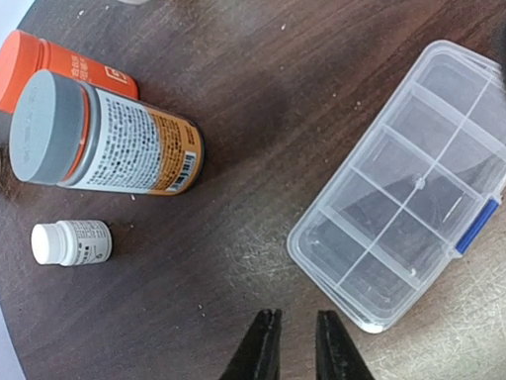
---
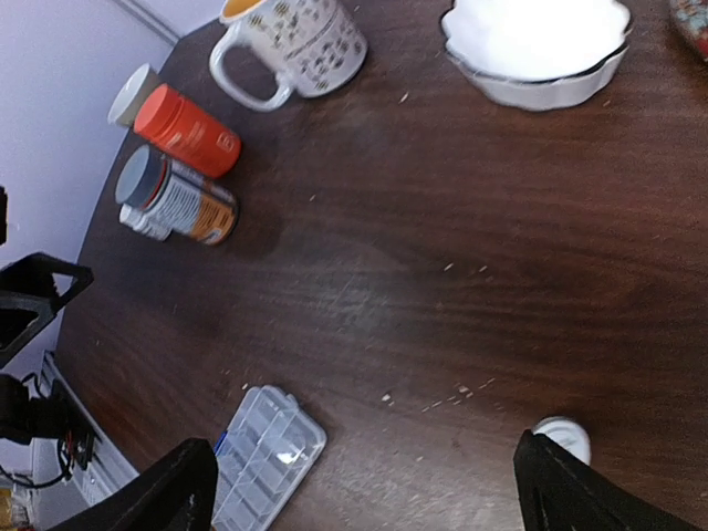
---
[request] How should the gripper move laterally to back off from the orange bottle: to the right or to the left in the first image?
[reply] right
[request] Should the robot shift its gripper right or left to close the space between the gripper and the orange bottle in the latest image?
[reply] left
